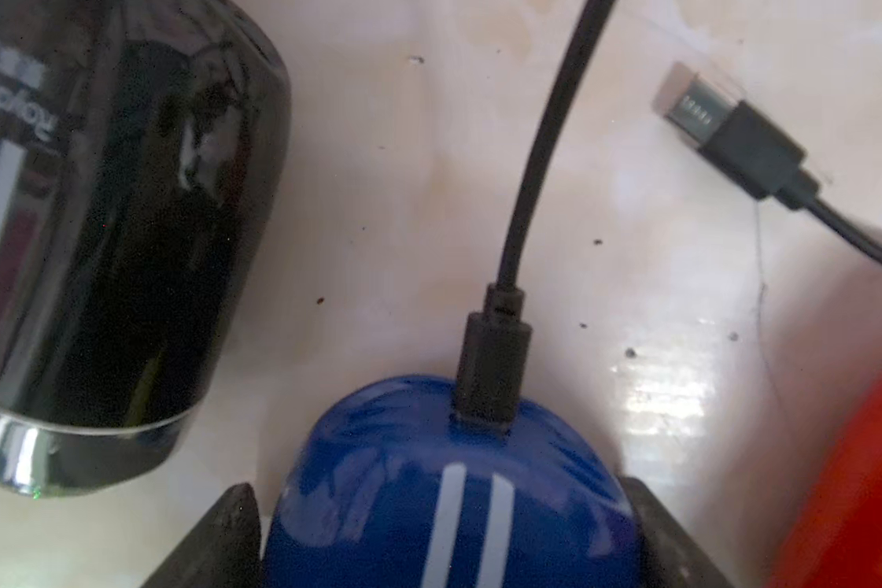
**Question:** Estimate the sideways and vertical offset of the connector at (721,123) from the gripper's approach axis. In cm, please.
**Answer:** right by 4.7, up by 6.4

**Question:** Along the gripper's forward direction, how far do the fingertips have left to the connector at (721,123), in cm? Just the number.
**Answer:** 1.9

